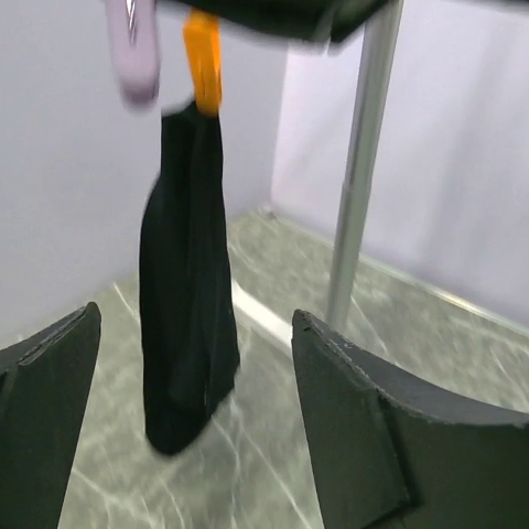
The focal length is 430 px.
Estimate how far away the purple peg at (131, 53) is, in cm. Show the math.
True size: about 1.6 cm
Edge pixels: (112, 55), (160, 51)
Size in pixels = sqrt((160 - 112)^2 + (55 - 51)^2) = 48 px
Depth = focal length * true size / size in pixels = 430 * 1.6 / 48 = 14.3 cm
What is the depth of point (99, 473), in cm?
41.2
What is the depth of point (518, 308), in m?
0.64
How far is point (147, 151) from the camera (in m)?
0.60
